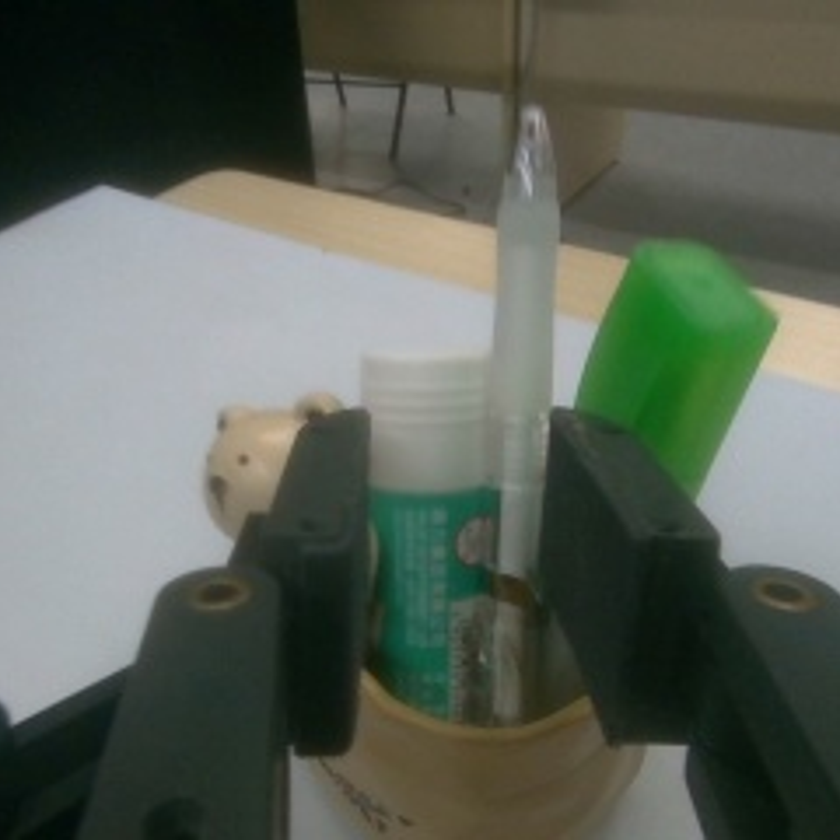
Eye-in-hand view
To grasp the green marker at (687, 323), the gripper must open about 2 centimetres.
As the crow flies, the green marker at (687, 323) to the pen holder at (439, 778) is 8 centimetres.
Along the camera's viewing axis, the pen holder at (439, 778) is 12 centimetres out.
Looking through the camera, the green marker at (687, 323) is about 10 centimetres away.
